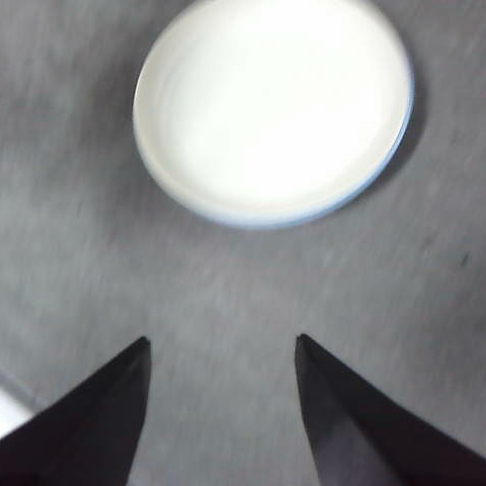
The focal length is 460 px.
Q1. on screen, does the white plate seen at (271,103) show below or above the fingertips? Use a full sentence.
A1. In the photo, the white plate seen at (271,103) is above the fingertips.

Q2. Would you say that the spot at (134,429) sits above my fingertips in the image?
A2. No.

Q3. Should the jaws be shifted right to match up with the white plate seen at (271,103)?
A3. Yes.

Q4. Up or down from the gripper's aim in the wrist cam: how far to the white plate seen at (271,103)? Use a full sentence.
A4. In the wrist view, the vertical jog that puts the tool tip in line with the white plate seen at (271,103) is 0.043 m up.

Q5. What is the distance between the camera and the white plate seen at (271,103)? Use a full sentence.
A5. From the look of it, the white plate seen at (271,103) is 0.367 m from the camera.

